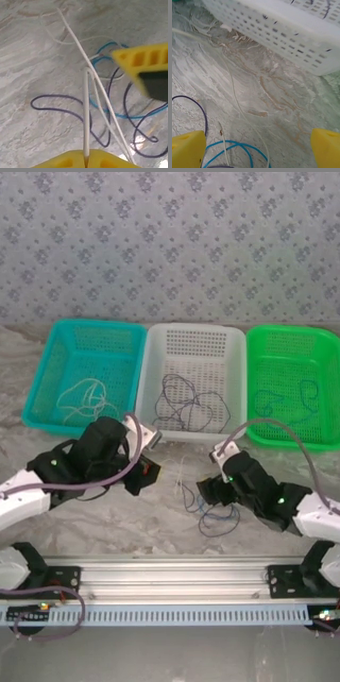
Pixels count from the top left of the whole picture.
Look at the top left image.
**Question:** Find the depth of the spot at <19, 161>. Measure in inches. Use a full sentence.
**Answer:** The spot at <19, 161> appears at a camera distance of 9.1in.

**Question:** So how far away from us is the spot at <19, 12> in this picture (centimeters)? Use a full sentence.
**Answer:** The distance from the camera to the spot at <19, 12> is 26.2cm.

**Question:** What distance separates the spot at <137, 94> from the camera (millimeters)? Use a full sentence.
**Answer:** The range from the camera to the spot at <137, 94> is 288mm.

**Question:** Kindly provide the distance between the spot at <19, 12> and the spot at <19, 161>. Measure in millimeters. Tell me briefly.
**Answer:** Straight-line distance, the spot at <19, 12> to the spot at <19, 161>: 136mm.

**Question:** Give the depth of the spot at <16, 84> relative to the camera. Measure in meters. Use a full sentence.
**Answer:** In camera coordinates, the spot at <16, 84> has a depth of 0.246m.

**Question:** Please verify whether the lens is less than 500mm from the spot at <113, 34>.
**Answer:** yes

